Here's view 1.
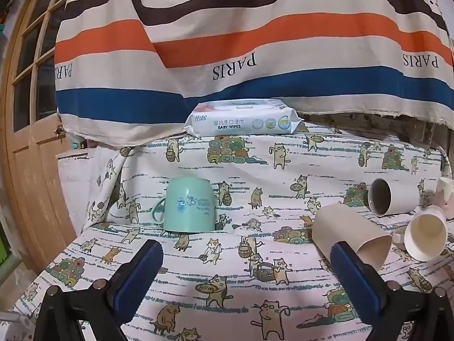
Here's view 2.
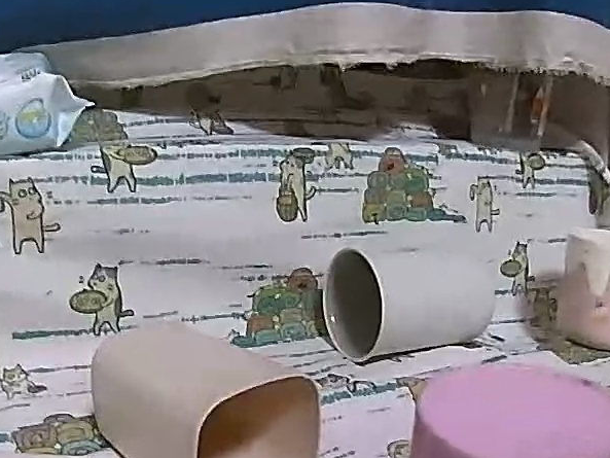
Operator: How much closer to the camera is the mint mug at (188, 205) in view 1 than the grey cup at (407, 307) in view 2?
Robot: 0.124 meters.
